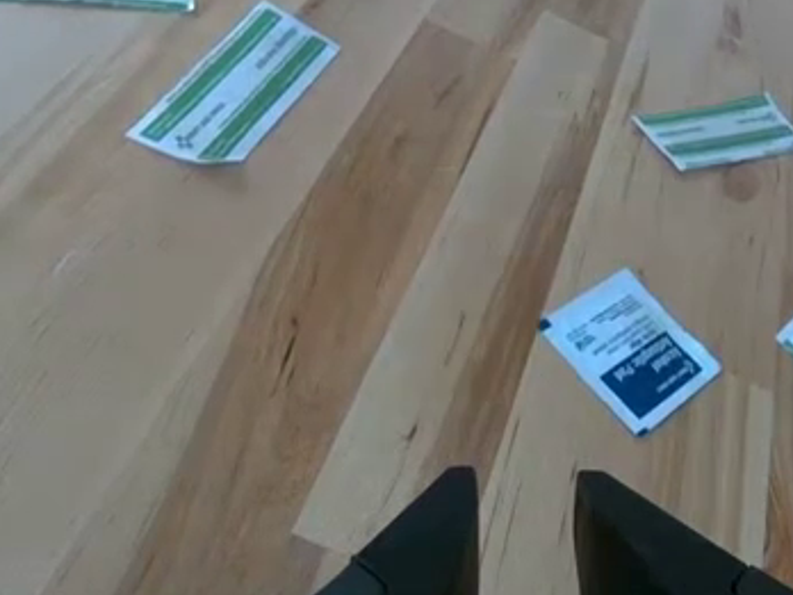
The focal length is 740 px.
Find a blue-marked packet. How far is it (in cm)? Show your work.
Location: (641, 363)
Endpoints: (580, 297), (682, 405)
Span in pixels = sqrt((682 - 580)^2 + (405 - 297)^2) = 149 px
Actual span ≈ 5.0 cm
Depth = focal length * actual span / span in pixels = 740 * 5.0 / 149 = 24.8 cm
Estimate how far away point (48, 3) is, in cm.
25.6
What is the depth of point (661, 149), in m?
0.316
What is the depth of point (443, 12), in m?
0.321
